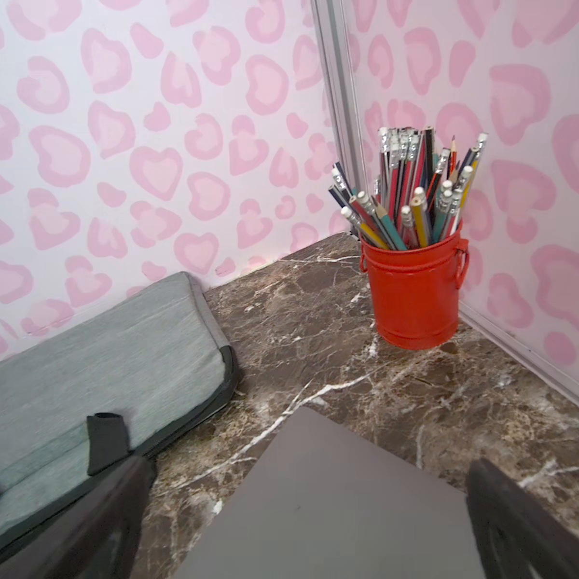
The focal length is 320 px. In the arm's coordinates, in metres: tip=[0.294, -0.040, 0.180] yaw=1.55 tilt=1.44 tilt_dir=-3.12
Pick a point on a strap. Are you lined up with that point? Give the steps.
Strap: at (107, 433)
Going straight down, the gripper lands: below the picture
Gap right in the picture: about -0.238 m
Gap up in the picture: about 0.133 m
Picture right, in the arm's axes = (cos(yaw), sin(yaw)) = (cos(1.55), sin(1.55)) = (0.021, 1.000)
Picture up, in the arm's axes = (-sin(yaw), cos(yaw)) = (-1.000, 0.021)
Move = gap right * picture right + gap up * picture up = -0.238 * (0.021, 1.000) + 0.133 * (-1.000, 0.021) = (-0.138, -0.235) m
Goal = tip + move = (0.294, -0.040) + (-0.138, -0.235) = (0.156, -0.275) m
Length of the move = sqrt((-0.138)^2 + (-0.235)^2) = 0.273 m
Lined up (within 0.02 m)? 0.273 >= 0.02, so no
